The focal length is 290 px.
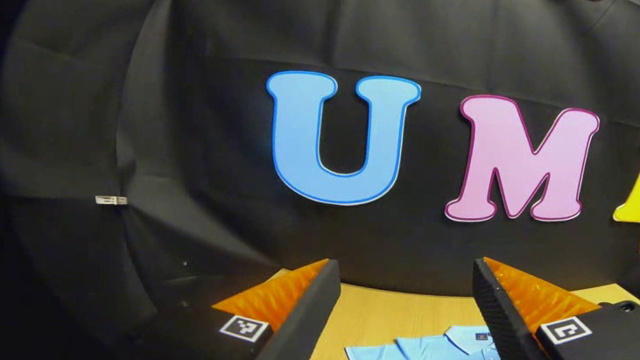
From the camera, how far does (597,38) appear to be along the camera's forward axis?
31.1 cm

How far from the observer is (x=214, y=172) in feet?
2.408

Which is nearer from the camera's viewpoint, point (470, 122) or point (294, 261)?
point (470, 122)

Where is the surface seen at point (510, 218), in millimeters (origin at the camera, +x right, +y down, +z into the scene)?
(408, 115, 511)

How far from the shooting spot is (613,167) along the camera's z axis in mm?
377

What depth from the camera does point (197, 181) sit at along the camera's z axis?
0.759 m

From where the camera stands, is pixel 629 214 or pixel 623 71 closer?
pixel 623 71

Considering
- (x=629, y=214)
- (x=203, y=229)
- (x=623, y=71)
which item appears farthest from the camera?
(x=203, y=229)

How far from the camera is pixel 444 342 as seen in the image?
492mm

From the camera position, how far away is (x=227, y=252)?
2.641 feet

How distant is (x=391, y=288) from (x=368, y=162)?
43.6 centimetres

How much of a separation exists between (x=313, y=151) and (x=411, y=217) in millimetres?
269

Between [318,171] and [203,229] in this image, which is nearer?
[318,171]

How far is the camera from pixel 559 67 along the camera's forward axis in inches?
14.90

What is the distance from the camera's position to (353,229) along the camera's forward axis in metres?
0.659

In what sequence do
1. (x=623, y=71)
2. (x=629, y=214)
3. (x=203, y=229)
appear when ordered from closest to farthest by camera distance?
(x=623, y=71) < (x=629, y=214) < (x=203, y=229)

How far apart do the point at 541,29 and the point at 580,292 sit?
0.887 m

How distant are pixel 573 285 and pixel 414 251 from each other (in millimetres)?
524

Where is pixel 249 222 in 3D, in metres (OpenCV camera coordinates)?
(-0.202, 0.137, 0.760)

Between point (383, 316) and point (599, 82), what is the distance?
83.2cm

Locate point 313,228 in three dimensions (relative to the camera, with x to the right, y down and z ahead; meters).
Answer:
(-0.020, 0.137, 0.702)

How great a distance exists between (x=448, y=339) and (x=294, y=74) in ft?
2.486

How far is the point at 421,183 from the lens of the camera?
0.557 metres
